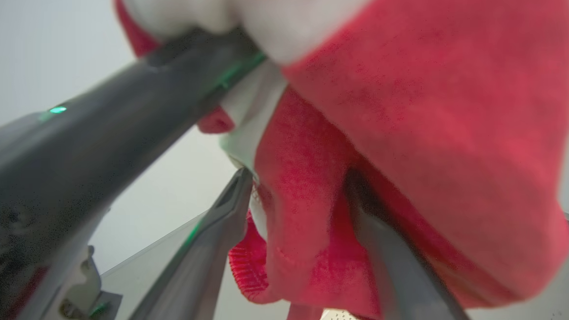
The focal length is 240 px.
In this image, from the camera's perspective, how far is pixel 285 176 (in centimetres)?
7.9

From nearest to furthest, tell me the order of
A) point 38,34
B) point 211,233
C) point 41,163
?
point 41,163 → point 211,233 → point 38,34

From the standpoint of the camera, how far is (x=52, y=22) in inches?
18.83

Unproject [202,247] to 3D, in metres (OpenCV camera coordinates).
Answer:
(-0.023, 0.025, 0.069)

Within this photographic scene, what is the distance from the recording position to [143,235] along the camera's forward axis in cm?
66.0

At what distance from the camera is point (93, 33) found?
506mm

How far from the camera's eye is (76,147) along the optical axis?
0.052 meters

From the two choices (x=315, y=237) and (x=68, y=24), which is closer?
(x=315, y=237)

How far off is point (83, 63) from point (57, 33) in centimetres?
7.5

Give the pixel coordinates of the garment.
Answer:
(392, 103)

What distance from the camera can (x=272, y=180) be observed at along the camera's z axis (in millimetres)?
80

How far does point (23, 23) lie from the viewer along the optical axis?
0.479 m

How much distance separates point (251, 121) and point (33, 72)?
691 millimetres

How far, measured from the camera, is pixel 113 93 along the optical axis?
5.6cm

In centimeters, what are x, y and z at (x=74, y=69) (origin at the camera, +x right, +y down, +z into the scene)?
(-45.5, -19.6, 51.1)

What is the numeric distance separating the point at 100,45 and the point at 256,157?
634 millimetres

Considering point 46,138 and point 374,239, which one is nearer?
point 46,138
